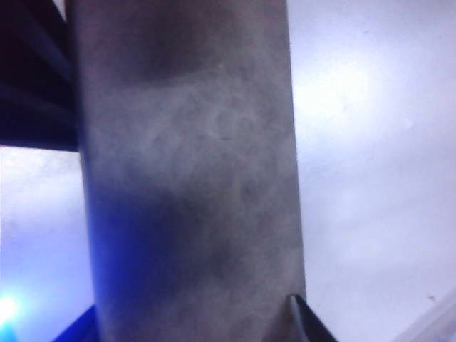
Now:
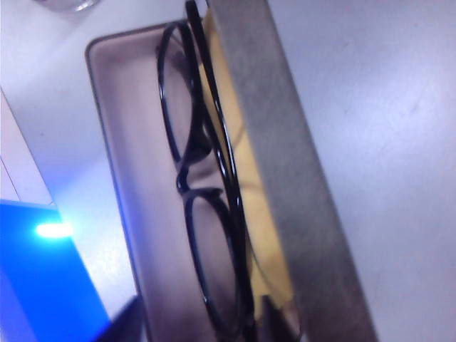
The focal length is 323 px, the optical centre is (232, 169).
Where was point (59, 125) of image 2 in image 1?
out of view
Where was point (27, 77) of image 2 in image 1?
out of view
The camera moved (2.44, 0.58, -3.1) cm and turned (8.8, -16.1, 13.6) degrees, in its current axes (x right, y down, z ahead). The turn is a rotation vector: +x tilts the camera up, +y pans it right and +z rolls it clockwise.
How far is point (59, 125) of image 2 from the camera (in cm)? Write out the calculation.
Same point in image 1: out of view, so can't triangulate
Depth ≈ 20.1 cm
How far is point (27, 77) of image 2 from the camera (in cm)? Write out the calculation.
Same point in image 1: out of view, so can't triangulate
Depth ≈ 21.3 cm
